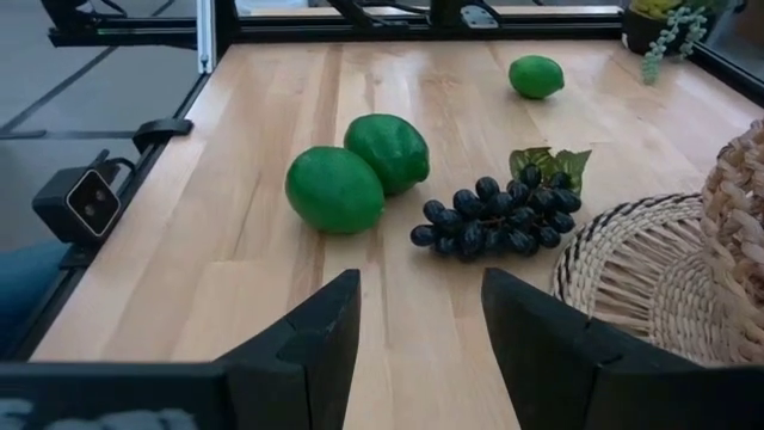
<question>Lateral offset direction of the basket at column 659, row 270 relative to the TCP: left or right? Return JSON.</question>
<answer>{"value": "right"}</answer>
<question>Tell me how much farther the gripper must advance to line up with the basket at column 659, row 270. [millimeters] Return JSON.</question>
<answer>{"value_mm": 162}</answer>
